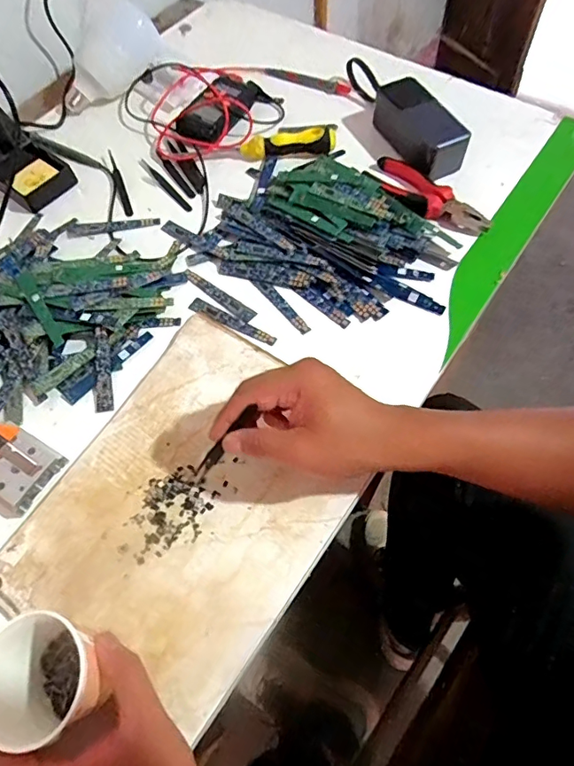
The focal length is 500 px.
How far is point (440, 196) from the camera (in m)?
0.55
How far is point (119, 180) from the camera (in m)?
0.60
